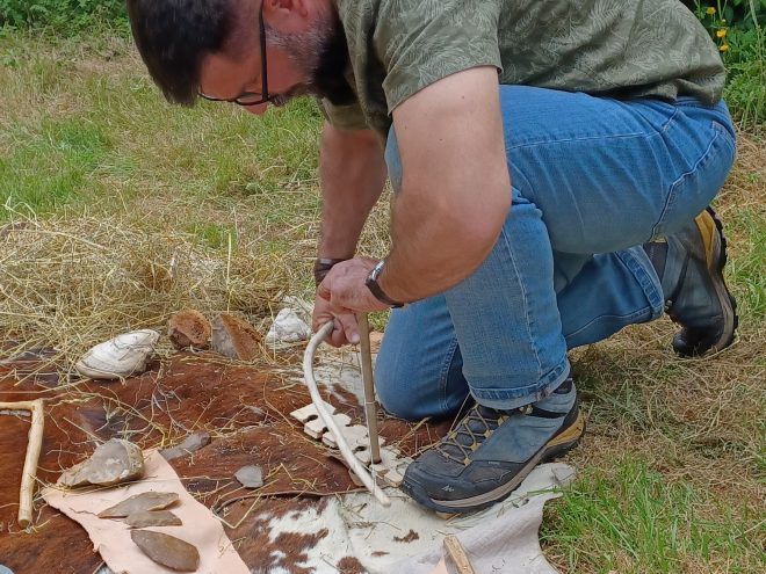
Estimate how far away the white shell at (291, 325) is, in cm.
270.9
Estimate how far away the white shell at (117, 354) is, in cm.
250.2
